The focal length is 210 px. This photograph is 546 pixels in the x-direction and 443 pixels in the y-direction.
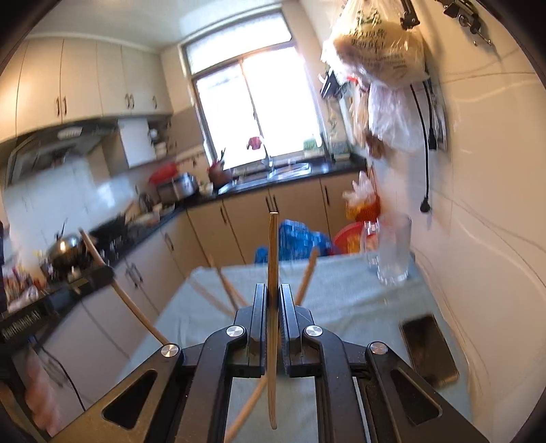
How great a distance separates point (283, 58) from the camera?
1.485 meters

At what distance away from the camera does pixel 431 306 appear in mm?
323

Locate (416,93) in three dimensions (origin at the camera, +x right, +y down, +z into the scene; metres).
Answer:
(0.412, -0.398, 0.370)

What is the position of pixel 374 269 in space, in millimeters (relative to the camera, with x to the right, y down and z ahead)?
(275, 89, 494)

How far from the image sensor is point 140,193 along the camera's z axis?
1765mm

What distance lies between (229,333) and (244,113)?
7.068 ft

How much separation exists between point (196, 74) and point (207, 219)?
5.286ft

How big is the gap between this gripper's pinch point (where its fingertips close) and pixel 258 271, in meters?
0.510

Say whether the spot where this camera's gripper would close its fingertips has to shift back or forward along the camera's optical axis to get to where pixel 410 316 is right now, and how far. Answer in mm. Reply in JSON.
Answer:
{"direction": "forward", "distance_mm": 203}

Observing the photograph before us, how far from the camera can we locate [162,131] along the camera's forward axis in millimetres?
1866

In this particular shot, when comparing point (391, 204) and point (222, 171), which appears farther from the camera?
point (222, 171)

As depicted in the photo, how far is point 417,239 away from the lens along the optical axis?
2.143 ft

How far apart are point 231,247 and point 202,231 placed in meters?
0.293

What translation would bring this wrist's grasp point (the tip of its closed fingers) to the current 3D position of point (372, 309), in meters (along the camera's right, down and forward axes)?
(0.217, 0.120, 0.256)

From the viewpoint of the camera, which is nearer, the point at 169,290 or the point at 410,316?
the point at 410,316

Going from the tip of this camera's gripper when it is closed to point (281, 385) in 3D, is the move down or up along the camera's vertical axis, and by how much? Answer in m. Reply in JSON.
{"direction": "down", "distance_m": 0.221}

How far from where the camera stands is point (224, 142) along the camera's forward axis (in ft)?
6.493

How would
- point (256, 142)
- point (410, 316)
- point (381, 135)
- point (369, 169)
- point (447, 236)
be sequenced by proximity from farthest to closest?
point (256, 142) → point (369, 169) → point (381, 135) → point (447, 236) → point (410, 316)

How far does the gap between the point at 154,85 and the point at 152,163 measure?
0.867 metres

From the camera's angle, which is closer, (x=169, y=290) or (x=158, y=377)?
(x=158, y=377)

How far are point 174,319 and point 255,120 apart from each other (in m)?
1.890

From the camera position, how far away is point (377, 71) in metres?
0.328

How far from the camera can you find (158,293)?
1.221m

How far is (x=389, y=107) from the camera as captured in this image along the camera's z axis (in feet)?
1.521

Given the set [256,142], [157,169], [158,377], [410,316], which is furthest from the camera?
[157,169]

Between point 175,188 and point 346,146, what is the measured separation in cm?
145.9

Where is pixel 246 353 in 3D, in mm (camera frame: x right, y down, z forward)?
(-9, 45, 71)
